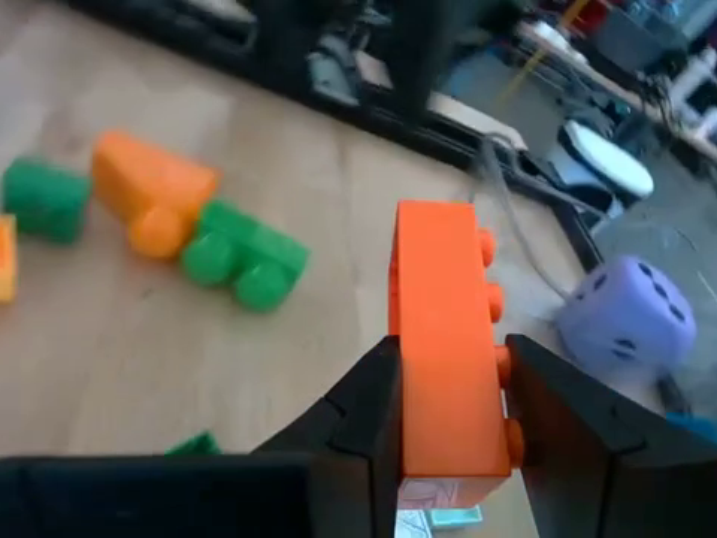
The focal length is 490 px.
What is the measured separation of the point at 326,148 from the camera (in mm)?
435

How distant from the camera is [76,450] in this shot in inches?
7.90

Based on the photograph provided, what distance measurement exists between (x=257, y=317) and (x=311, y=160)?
17.6cm

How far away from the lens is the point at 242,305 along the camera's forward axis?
28.3 centimetres

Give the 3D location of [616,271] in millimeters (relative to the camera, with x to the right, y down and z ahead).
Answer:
(212, 2, 377)

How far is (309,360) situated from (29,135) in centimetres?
20.5

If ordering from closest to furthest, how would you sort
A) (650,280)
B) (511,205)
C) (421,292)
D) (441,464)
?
(441,464), (421,292), (650,280), (511,205)

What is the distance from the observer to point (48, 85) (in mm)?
326

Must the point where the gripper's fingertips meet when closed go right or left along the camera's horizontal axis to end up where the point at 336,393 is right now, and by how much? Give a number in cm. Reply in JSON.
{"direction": "left", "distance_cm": 2.5}

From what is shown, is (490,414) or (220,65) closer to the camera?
(490,414)

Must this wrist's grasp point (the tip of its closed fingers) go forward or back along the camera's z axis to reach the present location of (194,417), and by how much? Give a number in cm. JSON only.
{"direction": "forward", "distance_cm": 12.2}

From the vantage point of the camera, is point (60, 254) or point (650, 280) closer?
point (60, 254)

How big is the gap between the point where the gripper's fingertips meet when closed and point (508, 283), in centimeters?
34.5

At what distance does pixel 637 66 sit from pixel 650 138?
1.752 feet

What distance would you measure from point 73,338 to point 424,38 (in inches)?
7.85

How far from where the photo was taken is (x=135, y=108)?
351mm

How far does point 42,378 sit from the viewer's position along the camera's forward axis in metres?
0.213

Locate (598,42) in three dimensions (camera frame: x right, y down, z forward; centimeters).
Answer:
(114.8, -108.6, 220.1)

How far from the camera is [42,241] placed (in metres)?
0.253

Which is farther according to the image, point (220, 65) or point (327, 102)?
point (327, 102)

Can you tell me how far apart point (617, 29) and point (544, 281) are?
7.498 ft

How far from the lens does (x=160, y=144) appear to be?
33.8cm

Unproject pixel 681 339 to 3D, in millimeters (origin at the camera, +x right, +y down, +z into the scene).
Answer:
(248, 55, 346)

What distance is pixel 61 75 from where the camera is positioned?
0.338m

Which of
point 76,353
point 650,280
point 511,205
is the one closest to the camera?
point 76,353

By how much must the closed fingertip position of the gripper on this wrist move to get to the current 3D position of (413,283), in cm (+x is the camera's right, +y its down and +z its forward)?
(-1.0, -1.6, -0.5)
